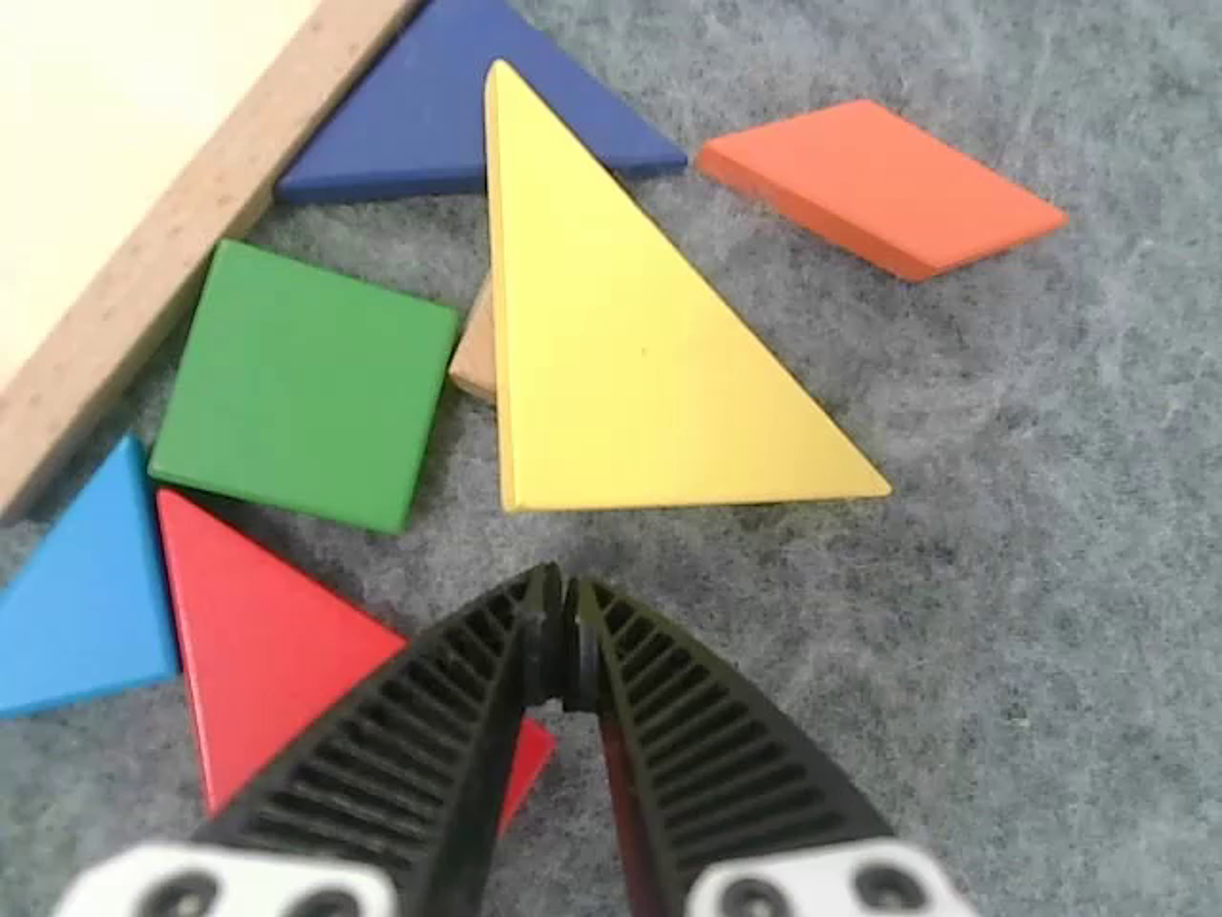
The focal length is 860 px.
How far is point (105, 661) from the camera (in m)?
0.117
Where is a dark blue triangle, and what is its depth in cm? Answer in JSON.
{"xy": [447, 115], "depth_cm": 13.6}
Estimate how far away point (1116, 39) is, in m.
0.182
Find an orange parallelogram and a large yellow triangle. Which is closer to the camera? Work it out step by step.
Orange parallelogram: pixel (879, 182), depth ≈ 15.6 cm
Large yellow triangle: pixel (629, 344), depth ≈ 13.3 cm
Compare the depths: 13.3 < 15.6
Closer: large yellow triangle
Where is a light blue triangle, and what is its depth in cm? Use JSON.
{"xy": [86, 600], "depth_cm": 11.7}
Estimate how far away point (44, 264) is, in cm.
12.4
